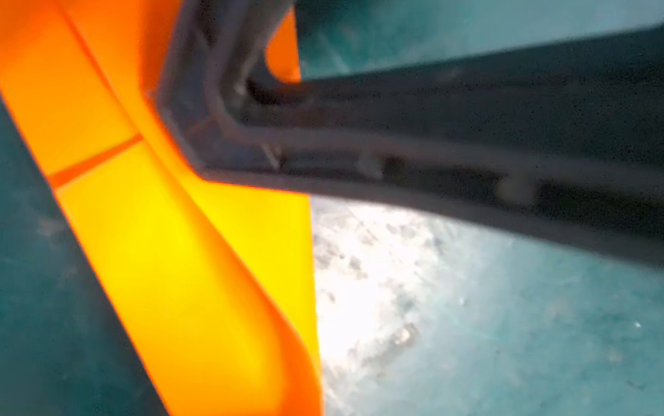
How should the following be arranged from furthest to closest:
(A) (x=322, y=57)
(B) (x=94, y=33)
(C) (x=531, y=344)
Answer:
(C) (x=531, y=344), (A) (x=322, y=57), (B) (x=94, y=33)

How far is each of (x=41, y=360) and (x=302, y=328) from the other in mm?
51

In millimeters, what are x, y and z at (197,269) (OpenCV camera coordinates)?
(-25, 11, 83)

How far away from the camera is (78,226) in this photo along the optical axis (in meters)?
0.075

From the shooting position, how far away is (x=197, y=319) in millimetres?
85

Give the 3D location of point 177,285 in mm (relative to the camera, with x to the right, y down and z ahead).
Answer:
(-29, 14, 83)

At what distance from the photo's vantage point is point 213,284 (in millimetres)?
85

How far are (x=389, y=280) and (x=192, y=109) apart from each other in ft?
0.196

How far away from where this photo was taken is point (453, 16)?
0.102 m

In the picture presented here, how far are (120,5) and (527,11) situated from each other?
8.6 centimetres

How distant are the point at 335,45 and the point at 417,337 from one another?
63mm

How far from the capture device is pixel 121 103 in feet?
0.240

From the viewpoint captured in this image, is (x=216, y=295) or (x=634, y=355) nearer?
(x=216, y=295)

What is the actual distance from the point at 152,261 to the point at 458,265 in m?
0.068

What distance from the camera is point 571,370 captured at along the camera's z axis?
12.6 cm

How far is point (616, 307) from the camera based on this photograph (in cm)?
12.8

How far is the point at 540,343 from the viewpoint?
122 millimetres

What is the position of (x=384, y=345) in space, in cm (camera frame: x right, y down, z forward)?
(1.1, 2.8, 10.7)

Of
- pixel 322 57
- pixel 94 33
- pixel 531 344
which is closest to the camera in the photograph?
pixel 94 33

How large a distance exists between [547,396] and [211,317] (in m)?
0.088

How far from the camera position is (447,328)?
0.112 m

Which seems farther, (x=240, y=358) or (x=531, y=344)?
(x=531, y=344)

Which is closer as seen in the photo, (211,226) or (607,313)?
(211,226)
